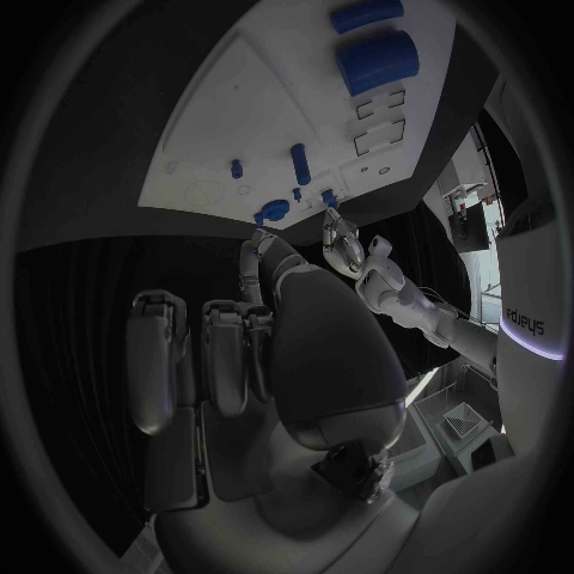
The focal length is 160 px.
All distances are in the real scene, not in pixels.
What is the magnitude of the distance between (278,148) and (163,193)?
0.537ft

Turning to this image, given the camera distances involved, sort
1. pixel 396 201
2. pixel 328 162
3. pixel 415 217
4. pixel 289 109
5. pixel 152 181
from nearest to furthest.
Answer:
1. pixel 289 109
2. pixel 152 181
3. pixel 328 162
4. pixel 396 201
5. pixel 415 217

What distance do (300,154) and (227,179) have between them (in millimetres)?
108

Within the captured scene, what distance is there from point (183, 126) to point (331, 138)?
17.3 cm

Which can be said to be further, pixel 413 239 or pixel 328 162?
pixel 413 239

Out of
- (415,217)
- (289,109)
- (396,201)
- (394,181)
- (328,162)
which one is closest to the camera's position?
(289,109)

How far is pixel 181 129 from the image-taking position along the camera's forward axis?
95 mm

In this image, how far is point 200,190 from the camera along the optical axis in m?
0.203

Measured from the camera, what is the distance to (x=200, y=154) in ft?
0.427

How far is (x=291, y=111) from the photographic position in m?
0.117

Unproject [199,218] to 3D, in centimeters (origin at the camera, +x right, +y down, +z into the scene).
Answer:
(-16.3, -10.5, 27.8)

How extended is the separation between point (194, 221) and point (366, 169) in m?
0.341

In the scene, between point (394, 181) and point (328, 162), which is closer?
point (328, 162)

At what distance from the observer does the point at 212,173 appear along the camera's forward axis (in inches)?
7.13

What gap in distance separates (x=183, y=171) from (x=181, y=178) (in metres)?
0.013

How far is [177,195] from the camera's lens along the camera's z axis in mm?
191

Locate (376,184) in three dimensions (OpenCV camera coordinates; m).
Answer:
(0.222, -0.192, 0.315)

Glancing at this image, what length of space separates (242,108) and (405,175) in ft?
1.262

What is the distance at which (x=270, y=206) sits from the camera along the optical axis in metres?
0.306

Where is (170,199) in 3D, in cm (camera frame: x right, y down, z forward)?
(-16.7, -10.3, 19.1)

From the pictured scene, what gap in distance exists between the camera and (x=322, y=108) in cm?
12.7

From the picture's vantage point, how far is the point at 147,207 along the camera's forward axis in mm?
185

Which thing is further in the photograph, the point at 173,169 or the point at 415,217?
the point at 415,217
